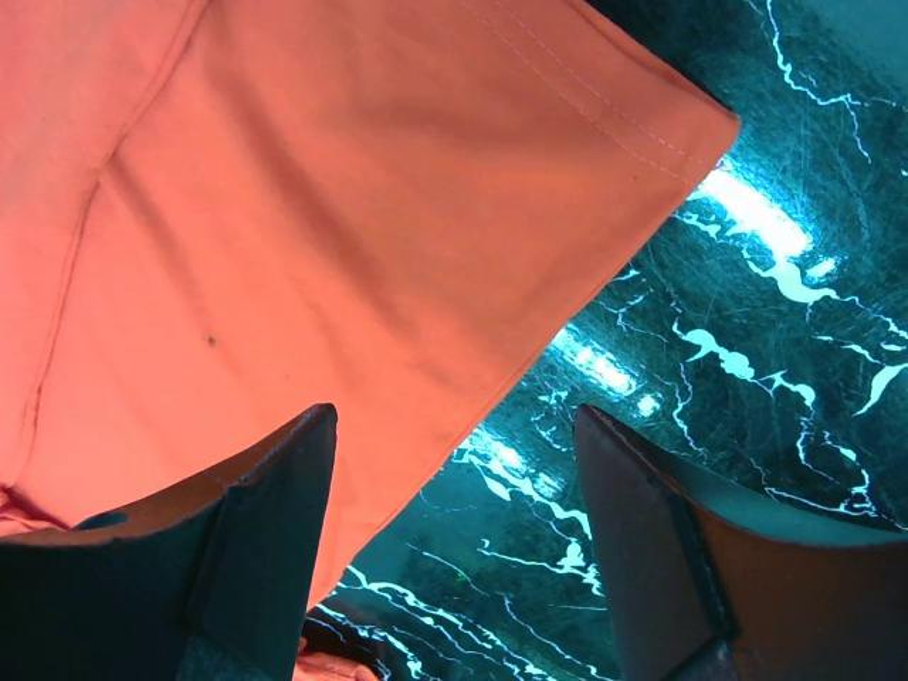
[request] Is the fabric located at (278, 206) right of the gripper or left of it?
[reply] Looks like left.
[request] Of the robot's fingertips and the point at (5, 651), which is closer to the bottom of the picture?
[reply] The point at (5, 651) is nearer the bottom of the picture than the robot's fingertips.
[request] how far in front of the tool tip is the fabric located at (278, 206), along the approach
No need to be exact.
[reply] Around 4 inches forward.
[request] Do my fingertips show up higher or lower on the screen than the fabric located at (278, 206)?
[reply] In the shot, the fingertips appear lower than the fabric located at (278, 206).
